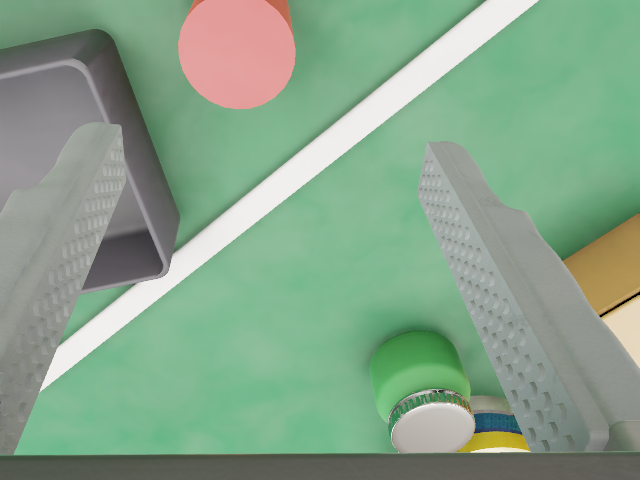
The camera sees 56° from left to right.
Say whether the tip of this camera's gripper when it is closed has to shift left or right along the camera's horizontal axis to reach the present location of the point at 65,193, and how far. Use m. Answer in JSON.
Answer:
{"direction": "left", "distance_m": 0.040}

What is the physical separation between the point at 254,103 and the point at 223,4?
0.04m

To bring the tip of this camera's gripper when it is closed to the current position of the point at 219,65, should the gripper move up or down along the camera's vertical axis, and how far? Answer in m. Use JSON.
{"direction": "up", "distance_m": 0.045}

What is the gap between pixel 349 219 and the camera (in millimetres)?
344

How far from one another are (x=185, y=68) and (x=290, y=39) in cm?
4.2

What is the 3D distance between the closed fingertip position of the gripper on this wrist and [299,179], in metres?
0.16

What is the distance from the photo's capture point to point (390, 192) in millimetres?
337

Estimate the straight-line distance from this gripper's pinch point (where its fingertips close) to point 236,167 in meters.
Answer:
0.16

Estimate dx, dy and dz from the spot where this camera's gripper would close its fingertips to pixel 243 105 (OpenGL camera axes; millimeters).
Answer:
(-19, 32, -74)

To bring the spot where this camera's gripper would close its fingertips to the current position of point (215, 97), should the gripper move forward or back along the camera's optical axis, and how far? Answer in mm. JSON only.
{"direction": "forward", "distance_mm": 72}

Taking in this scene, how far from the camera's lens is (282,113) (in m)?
0.31

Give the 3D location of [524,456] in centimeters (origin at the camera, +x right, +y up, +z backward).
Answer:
(2.2, -2.3, -6.6)

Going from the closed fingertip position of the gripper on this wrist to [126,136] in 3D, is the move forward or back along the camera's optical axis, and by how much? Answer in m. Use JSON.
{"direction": "forward", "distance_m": 0.101}

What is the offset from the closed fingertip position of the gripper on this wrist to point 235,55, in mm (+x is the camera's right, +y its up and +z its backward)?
(-20, 48, -64)

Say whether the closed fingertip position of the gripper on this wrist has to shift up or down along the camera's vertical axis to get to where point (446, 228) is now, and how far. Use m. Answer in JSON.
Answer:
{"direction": "down", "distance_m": 0.019}

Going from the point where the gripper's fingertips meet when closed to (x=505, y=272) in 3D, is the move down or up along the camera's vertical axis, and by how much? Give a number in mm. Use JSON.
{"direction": "down", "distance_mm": 28}

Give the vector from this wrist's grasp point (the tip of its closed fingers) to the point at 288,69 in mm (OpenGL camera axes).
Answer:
(0, 44, -68)

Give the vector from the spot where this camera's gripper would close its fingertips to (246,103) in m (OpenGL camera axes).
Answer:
(-0.017, 0.032, -0.074)

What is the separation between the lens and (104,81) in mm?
253
